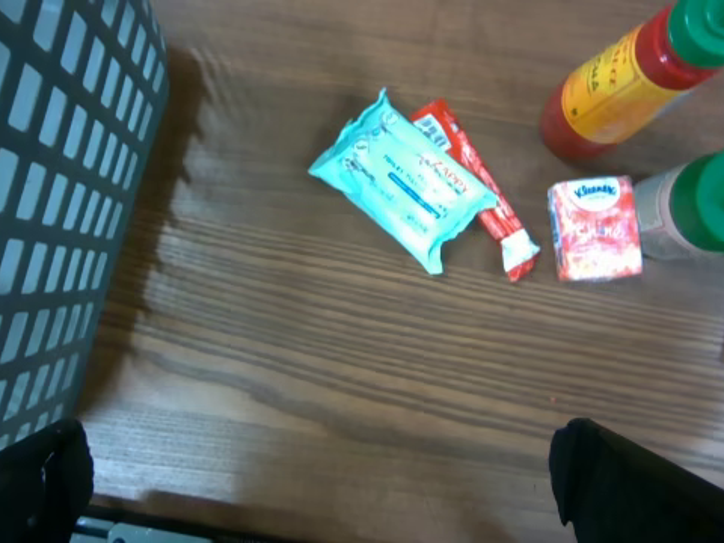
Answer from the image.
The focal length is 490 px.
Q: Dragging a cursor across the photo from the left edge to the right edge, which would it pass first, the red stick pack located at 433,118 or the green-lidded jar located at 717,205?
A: the red stick pack
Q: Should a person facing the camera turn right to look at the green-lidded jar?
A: no
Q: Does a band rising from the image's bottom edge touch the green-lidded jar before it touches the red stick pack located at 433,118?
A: yes
